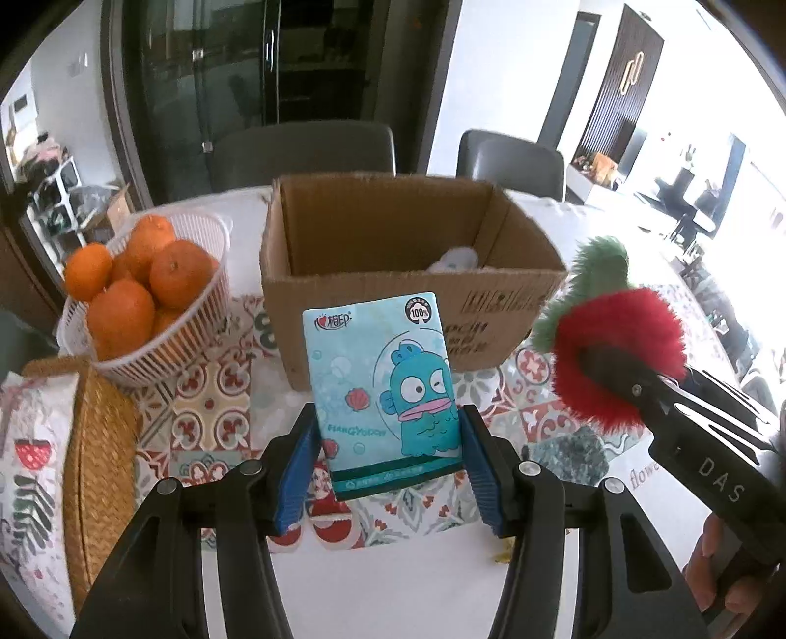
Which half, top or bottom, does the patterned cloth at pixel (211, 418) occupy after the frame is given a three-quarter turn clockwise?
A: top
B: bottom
B
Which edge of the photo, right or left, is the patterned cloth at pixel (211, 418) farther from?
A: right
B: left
A
